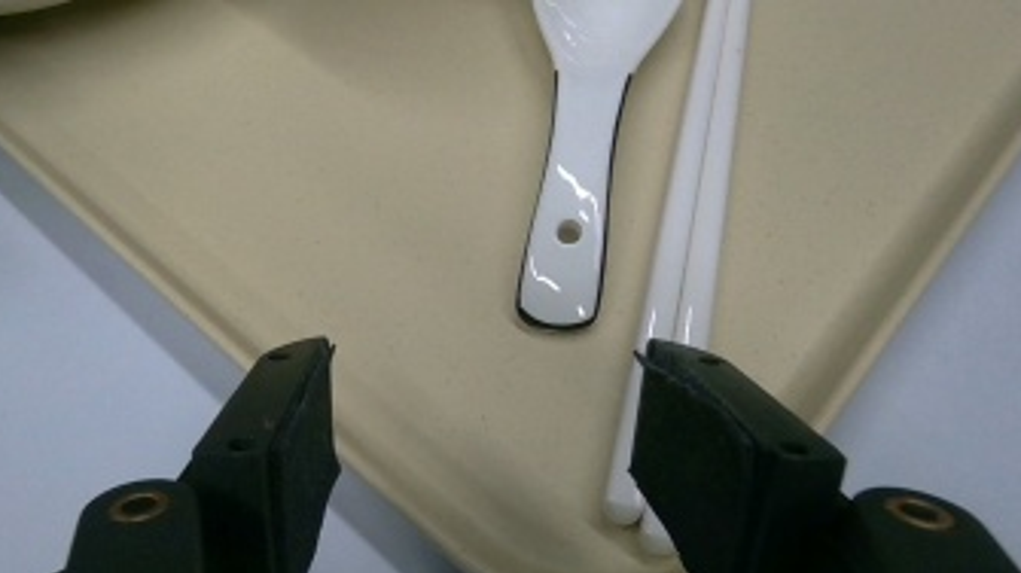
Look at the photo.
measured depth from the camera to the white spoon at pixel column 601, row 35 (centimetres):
21
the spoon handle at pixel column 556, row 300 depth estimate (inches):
7
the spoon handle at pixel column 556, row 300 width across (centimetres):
2
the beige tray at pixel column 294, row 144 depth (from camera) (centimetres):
22
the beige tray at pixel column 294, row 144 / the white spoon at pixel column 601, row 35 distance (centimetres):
10
